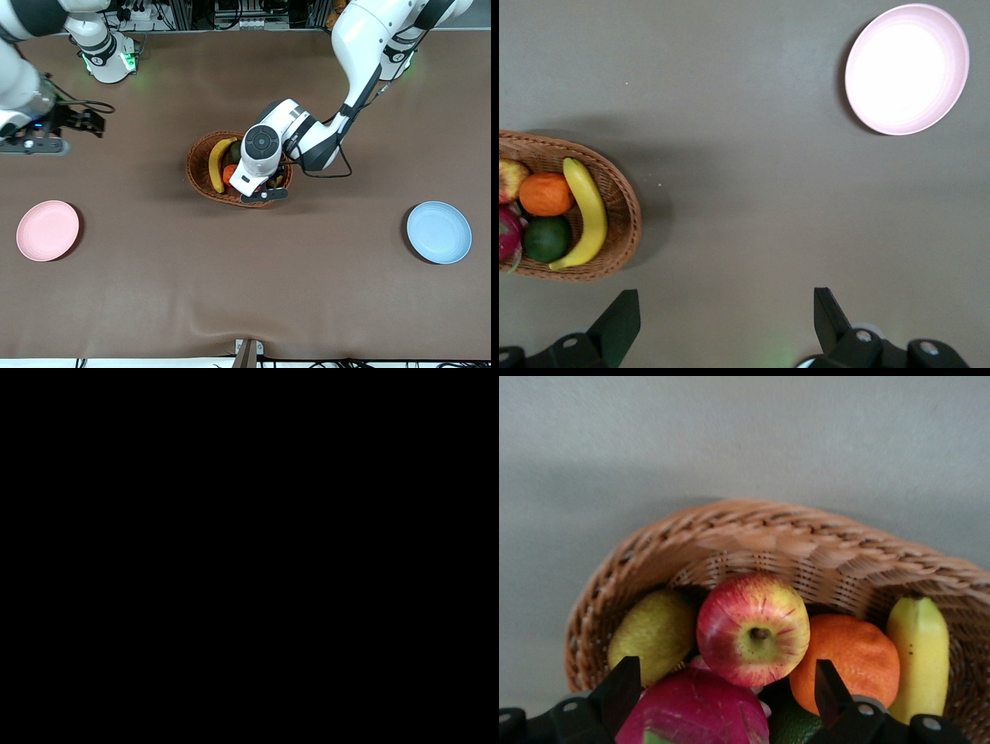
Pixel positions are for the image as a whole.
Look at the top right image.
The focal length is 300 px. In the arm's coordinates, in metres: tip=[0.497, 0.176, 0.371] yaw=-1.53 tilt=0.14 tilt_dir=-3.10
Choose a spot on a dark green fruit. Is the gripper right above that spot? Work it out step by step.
Dark green fruit: at (547, 238)
Spot straight below the gripper: (738, 165)
Offset right in the image ~ -0.310 m
Offset up in the image ~ -0.102 m
Image right, in the arm's axes = (cos(yaw), sin(yaw)) = (cos(-1.53), sin(-1.53)) = (0.041, -0.999)
Image up, in the arm's axes = (-sin(yaw), cos(yaw)) = (0.999, 0.041)
Move = offset right * image right + offset up * image up = -0.310 * (0.041, -0.999) + (-0.102) * (0.999, 0.041) = (-0.115, 0.306) m
New position = tip + move = (0.497, 0.176) + (-0.115, 0.306) = (0.382, 0.482) m
Length of the move = sqrt((-0.115)**2 + 0.306**2) = 0.327 m
Lined up (within 0.02 m)? 0.327 >= 0.02, so no
